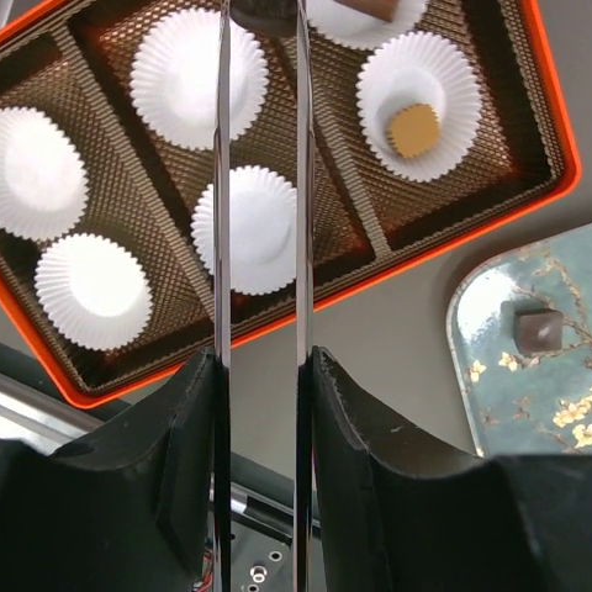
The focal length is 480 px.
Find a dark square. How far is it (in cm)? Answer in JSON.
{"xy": [538, 327], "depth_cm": 30.8}
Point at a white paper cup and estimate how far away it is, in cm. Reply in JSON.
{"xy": [419, 68], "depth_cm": 25.9}
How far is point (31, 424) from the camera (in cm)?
37.2
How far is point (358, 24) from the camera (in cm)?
26.1
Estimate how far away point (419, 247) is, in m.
0.271
